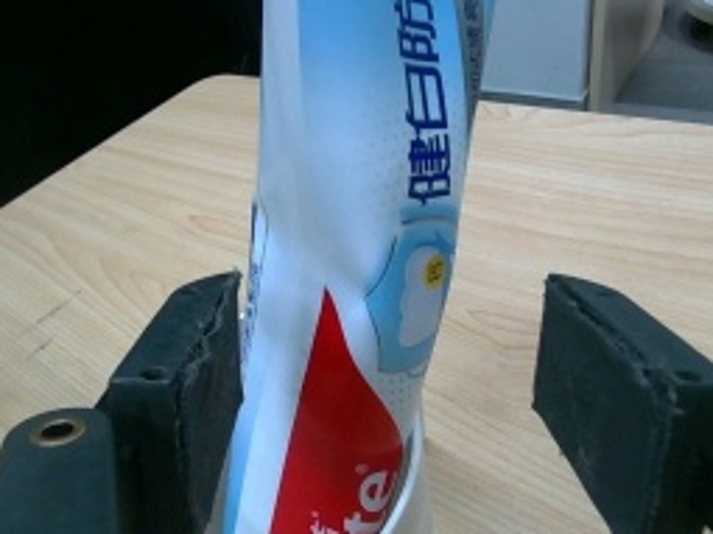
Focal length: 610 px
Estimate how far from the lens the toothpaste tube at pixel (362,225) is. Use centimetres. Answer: 9.4 cm
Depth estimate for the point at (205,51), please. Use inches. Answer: 61.7 in
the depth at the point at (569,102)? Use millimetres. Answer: 1445 mm
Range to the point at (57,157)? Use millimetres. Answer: 1346 mm
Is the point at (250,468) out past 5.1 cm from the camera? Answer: Yes
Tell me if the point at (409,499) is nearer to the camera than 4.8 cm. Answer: No
